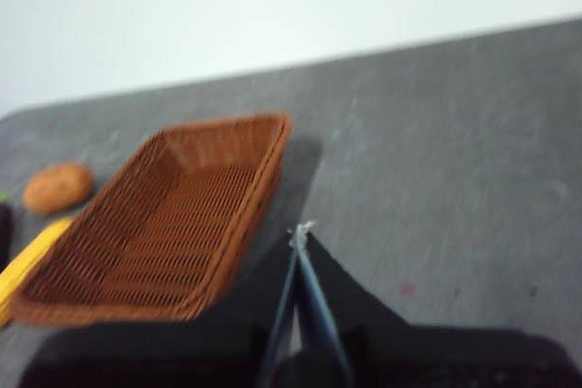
Facing the lens head-on, would the basket at pixel [154, 249] be off to your left or right?
Right
When listing objects in order starting from the image's right edge, does the yellow corn cob come after or before the gripper?
After
